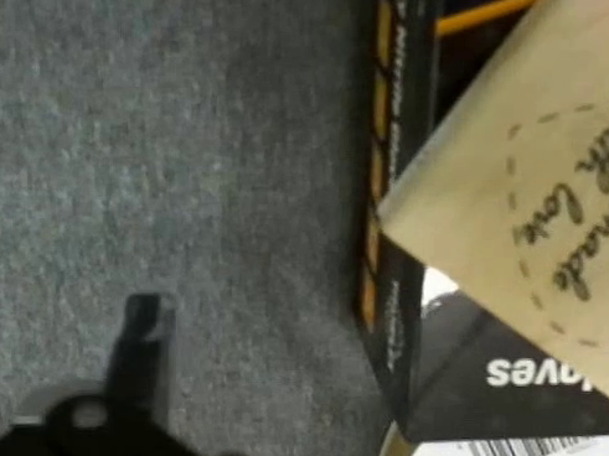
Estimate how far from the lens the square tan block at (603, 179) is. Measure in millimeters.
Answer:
157
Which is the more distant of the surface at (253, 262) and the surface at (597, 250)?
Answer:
surface at (253, 262)
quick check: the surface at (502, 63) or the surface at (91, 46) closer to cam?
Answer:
surface at (502, 63)
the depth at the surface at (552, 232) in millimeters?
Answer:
160
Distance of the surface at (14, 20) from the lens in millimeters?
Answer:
215
